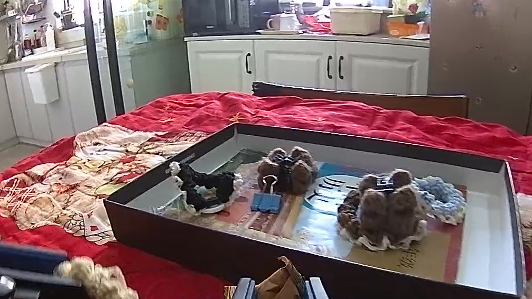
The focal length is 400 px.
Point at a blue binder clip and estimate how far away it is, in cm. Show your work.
Location: (263, 201)
Endpoints: (265, 212), (269, 174)
Apparent size = √((269 - 265)² + (212 - 174)²) = 38 px
Physical size ≈ 3.7 cm
Distance = focal length × physical size / apparent size = 400 × 3.7 / 38 = 38.9 cm
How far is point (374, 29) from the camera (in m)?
1.796
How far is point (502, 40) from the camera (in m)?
1.131
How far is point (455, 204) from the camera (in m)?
0.322
